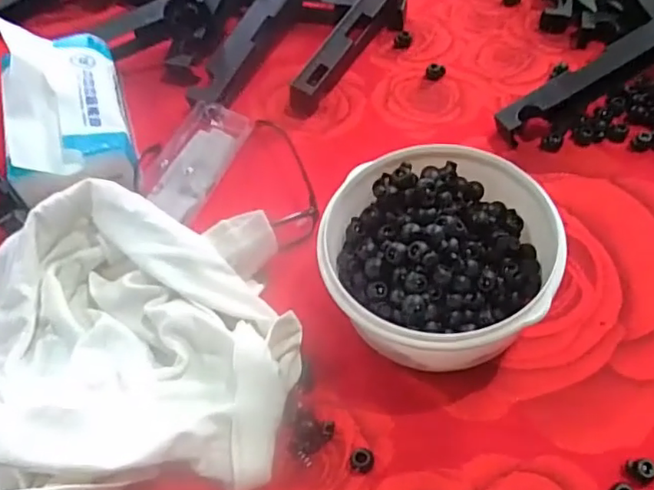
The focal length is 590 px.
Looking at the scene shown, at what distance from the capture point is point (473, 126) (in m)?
0.54

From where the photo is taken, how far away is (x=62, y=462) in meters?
0.36

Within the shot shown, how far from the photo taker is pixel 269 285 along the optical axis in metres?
0.47

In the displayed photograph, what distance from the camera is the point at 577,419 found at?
37.9 cm

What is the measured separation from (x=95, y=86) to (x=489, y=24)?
38.6 centimetres

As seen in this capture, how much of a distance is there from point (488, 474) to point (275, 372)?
15.7 cm

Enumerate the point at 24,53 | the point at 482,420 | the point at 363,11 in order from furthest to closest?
the point at 363,11
the point at 24,53
the point at 482,420

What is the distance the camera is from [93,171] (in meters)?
0.50

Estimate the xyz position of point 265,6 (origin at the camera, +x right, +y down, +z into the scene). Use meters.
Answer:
(-0.054, -0.229, 0.603)

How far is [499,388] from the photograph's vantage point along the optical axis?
15.78 inches

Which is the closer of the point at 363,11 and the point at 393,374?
the point at 393,374

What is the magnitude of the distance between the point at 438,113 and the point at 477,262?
0.20m

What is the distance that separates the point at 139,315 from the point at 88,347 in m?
0.04

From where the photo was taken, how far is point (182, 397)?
406 millimetres

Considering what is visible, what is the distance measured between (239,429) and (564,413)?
22.1 centimetres

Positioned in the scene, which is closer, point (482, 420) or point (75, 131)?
point (482, 420)

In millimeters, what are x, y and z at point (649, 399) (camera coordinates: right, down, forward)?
(226, 108, 377)

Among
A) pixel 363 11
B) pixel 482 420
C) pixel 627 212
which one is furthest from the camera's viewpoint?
pixel 363 11

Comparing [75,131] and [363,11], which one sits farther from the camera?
[363,11]

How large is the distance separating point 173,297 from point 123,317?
0.04 m

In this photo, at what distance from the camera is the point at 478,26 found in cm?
62.1

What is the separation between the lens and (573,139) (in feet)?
1.69

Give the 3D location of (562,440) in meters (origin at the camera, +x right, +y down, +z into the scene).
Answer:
(0.161, 0.134, 0.374)
